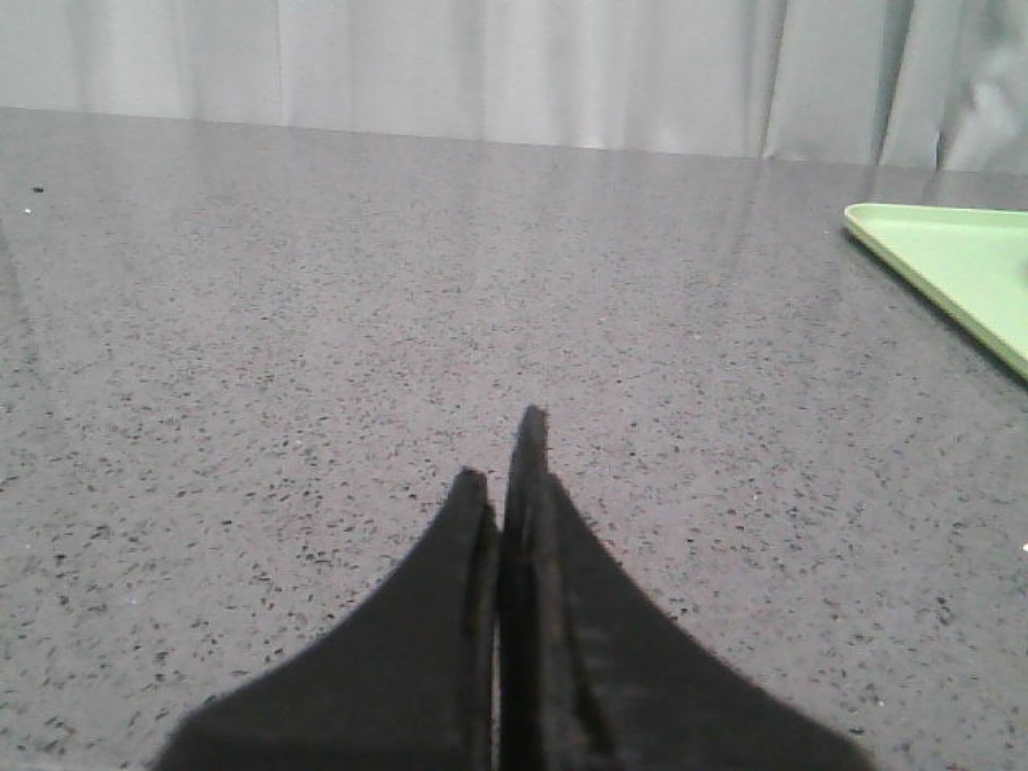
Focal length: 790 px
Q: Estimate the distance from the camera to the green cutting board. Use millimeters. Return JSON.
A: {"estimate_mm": 476}
